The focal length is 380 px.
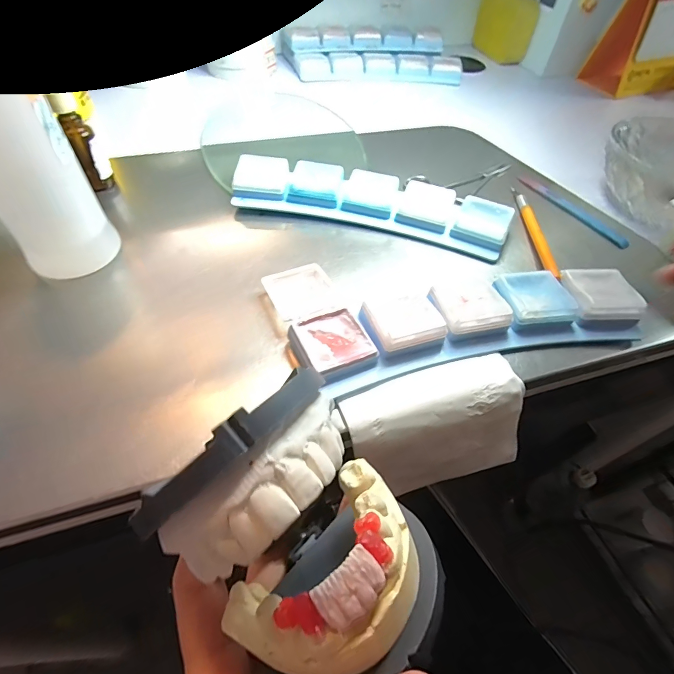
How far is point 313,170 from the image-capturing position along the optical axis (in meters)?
0.331

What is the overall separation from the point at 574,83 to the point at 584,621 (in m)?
0.981

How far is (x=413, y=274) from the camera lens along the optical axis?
27.2cm

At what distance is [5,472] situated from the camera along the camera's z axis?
0.266 m

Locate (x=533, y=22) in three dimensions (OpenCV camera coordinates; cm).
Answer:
(27.8, -44.4, 54.4)

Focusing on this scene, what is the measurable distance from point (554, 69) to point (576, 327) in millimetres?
501

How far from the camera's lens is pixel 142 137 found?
415 mm

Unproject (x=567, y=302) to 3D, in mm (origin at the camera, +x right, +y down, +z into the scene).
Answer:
(151, -22, 252)

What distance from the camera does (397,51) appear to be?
554 millimetres

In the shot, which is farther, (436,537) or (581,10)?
(581,10)

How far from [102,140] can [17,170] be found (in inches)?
8.56

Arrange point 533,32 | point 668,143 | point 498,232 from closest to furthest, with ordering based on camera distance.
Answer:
1. point 498,232
2. point 668,143
3. point 533,32

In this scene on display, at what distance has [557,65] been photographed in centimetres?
54.6

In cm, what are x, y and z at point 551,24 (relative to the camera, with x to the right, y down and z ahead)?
(29.6, -43.0, 53.0)

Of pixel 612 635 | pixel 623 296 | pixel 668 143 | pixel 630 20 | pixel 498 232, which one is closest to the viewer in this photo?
pixel 623 296

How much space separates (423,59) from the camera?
1.752 ft

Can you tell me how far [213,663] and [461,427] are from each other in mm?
160

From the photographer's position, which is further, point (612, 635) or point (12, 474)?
point (612, 635)

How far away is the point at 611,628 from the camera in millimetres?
759

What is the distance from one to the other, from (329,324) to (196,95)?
0.422 metres

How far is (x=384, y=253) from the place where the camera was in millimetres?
295

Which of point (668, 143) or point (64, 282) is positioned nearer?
point (64, 282)

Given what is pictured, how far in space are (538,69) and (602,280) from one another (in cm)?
47.3
